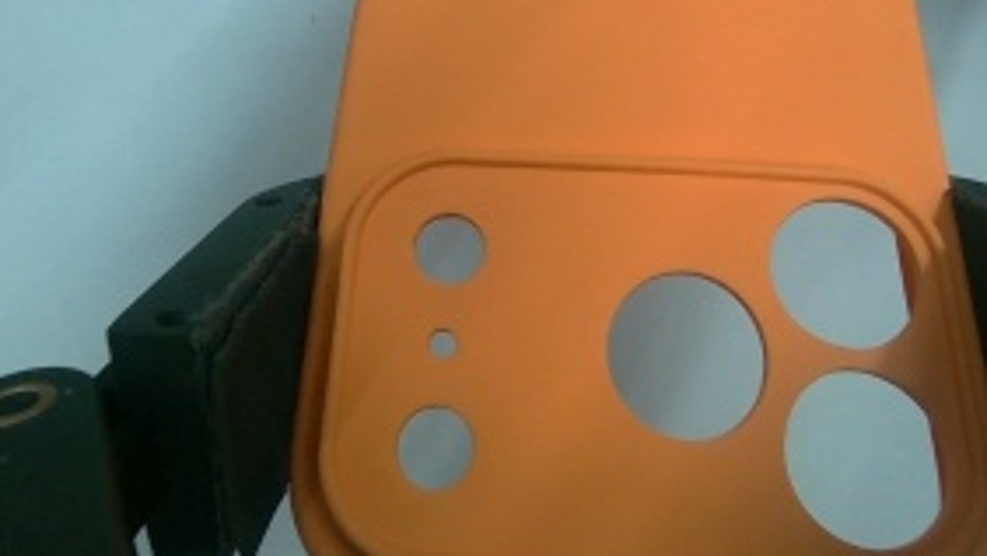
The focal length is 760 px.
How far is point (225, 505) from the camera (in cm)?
6.3
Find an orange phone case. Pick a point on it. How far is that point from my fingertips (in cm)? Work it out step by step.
Where the fingertips would meet: at (631, 222), depth ≈ 11.4 cm
Orange phone case: at (635, 75), depth ≈ 8.9 cm
Ahead = object depth − fingertip depth = 8.9 − 11.4 = -2.5 cm
Right of the fingertips ≈ -0.2 cm
Down from the fingertips ≈ -1.9 cm
Total distance = √(ahead² + right² + down²) = √((-2.5)² + (-0.2)² + (-1.9)²) = 3.1 cm
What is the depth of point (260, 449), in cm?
6.8
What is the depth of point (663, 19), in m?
0.092
